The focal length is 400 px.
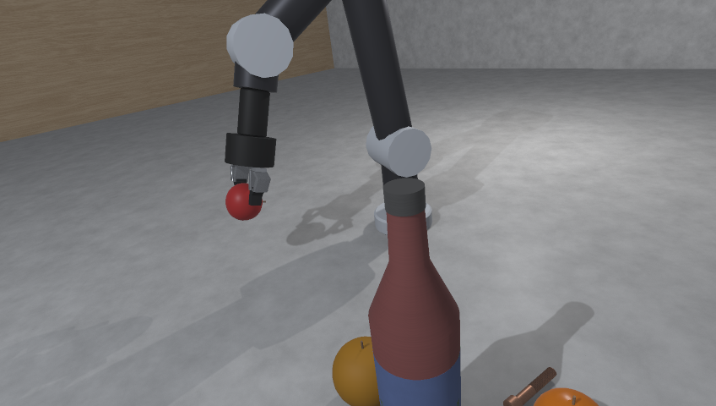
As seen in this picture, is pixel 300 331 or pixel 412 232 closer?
pixel 412 232

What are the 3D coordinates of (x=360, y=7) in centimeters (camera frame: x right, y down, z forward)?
(0.5, -31.5, 64.1)

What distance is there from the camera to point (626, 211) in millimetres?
799

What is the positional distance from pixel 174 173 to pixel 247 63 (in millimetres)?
904

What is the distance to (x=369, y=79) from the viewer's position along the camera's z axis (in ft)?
2.304

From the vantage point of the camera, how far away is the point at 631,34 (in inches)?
80.78

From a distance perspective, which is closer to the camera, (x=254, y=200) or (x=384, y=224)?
(x=254, y=200)

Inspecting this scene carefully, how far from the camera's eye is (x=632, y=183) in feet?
2.984

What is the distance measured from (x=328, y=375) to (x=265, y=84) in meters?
0.451

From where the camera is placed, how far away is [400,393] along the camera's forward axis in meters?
0.328

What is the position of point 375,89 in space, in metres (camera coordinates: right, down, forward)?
(0.031, -0.201, 0.706)

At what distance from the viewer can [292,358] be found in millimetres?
552

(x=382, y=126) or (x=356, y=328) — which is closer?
(x=356, y=328)

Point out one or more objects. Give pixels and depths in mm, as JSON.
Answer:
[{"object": "bottle", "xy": [414, 311], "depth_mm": 300}, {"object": "bolt", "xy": [531, 388], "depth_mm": 449}]

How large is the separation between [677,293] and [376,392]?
1.546 feet

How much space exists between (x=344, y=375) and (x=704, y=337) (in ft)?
1.494

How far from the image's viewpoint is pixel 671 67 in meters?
1.981

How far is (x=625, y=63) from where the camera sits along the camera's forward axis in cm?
211.5
